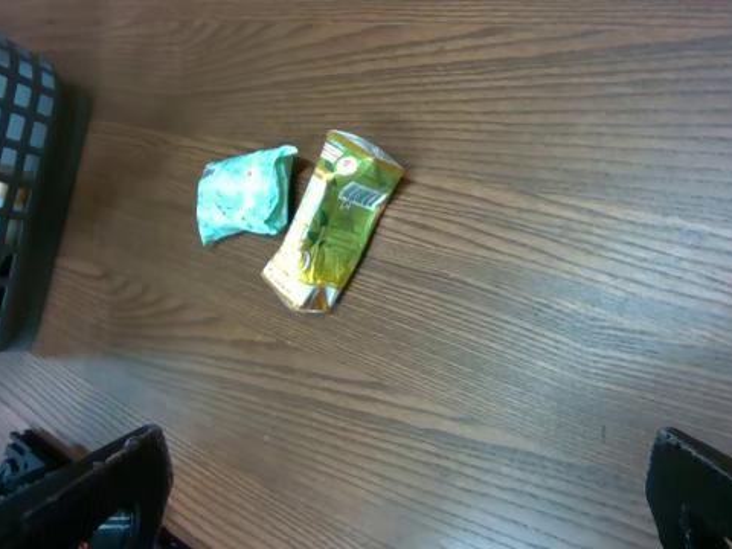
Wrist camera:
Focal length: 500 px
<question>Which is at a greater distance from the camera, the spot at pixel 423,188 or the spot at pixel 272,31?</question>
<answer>The spot at pixel 272,31</answer>
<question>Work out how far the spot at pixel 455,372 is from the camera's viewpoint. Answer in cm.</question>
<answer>35 cm</answer>
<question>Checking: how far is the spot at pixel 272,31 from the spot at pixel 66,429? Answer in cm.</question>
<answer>48 cm</answer>
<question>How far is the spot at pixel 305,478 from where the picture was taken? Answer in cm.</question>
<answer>41 cm</answer>
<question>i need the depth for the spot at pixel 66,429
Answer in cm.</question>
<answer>57 cm</answer>
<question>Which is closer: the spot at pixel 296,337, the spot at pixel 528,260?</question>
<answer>The spot at pixel 528,260</answer>
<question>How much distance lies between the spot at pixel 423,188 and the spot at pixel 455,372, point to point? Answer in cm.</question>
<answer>14 cm</answer>
